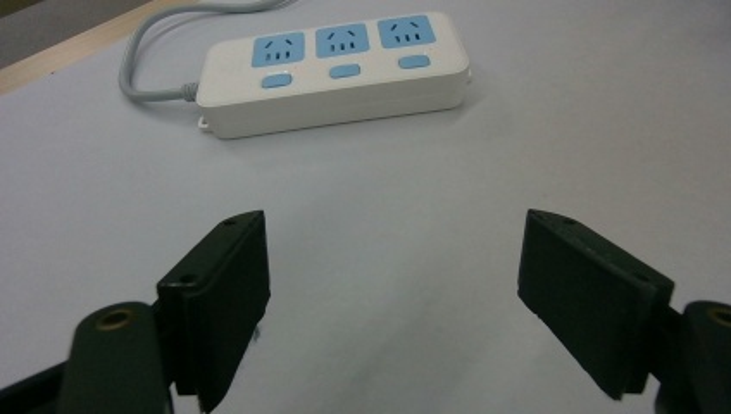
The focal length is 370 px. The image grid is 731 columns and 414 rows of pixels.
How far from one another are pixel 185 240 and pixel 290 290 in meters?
0.068

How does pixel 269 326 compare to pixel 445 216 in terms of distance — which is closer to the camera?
pixel 269 326

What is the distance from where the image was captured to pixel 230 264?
0.077 m

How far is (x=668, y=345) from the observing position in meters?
0.063

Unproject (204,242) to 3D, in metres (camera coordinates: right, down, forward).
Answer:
(-0.035, 0.008, 0.083)

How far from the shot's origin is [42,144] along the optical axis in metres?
0.256

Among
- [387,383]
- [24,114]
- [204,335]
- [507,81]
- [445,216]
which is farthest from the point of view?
[24,114]

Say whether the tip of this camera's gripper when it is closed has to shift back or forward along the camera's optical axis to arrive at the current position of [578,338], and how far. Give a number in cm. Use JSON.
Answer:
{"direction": "back", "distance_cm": 3.4}

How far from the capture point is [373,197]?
20.5cm

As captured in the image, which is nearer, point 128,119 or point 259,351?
point 259,351

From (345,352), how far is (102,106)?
0.258 metres

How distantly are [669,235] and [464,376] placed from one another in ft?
0.401

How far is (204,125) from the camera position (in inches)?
9.64

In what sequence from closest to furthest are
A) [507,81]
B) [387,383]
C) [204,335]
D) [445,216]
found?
[204,335]
[387,383]
[445,216]
[507,81]

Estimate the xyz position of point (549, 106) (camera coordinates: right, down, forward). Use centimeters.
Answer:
(11.7, -6.3, 23.5)

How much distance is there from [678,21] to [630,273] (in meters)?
0.319

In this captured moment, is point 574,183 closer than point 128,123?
Yes

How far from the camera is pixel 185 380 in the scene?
7.1 cm

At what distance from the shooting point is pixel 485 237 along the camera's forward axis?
18.5 cm

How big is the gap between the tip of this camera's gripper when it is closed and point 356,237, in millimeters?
80

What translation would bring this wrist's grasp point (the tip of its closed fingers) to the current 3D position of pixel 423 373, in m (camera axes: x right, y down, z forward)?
(0.013, 0.061, 0.038)

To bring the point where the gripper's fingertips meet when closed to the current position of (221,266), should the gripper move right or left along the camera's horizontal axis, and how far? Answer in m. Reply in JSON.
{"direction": "left", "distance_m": 0.039}

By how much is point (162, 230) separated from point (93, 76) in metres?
0.184

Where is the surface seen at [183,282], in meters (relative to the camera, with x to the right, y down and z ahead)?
(-0.034, 0.014, 0.070)

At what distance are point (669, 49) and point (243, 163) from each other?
0.987ft

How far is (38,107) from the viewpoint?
0.920 feet

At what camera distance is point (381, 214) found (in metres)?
0.198
